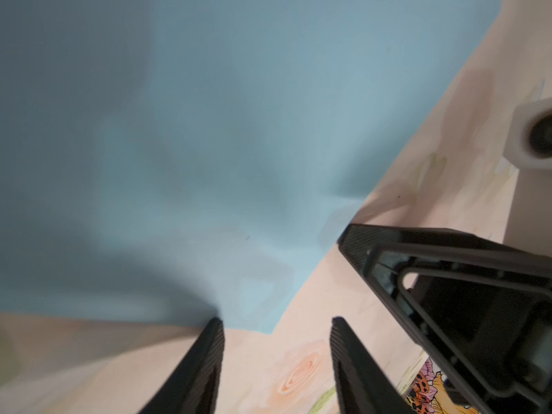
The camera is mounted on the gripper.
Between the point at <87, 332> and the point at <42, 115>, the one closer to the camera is the point at <42, 115>.
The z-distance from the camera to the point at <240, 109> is 6 centimetres.
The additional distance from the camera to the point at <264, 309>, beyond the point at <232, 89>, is 6 centimetres.
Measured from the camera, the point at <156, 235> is 7 centimetres away.
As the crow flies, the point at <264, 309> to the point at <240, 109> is 9 centimetres.
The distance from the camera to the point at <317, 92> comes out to 7 centimetres.
